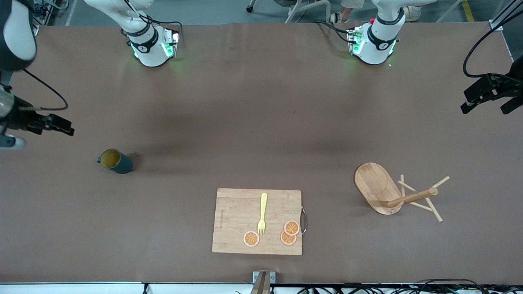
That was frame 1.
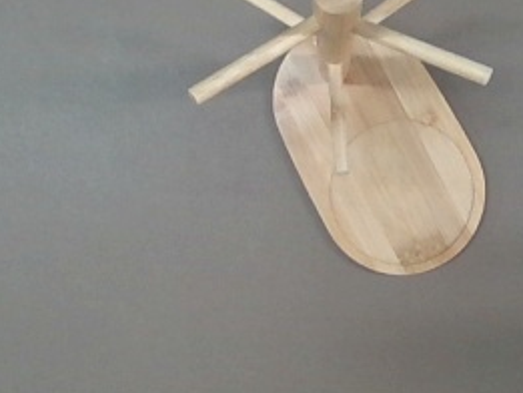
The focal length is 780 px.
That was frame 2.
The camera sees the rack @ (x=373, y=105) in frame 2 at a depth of 63 centimetres.
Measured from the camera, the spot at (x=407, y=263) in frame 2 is 64 centimetres away.
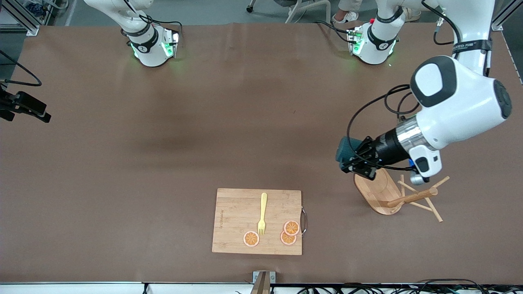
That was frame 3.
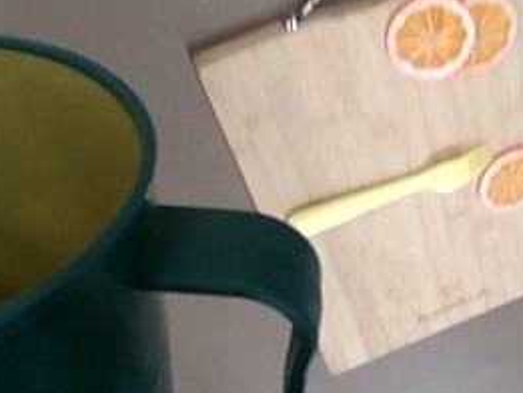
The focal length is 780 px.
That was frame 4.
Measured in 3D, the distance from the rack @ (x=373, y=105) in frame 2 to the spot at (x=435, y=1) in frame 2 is 10 centimetres.
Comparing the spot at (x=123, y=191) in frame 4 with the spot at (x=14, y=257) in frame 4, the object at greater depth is the spot at (x=14, y=257) in frame 4.
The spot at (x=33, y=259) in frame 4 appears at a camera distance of 17 centimetres.
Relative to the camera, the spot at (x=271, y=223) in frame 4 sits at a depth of 13 centimetres.
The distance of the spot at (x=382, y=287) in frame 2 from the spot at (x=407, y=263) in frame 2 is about 3 centimetres.
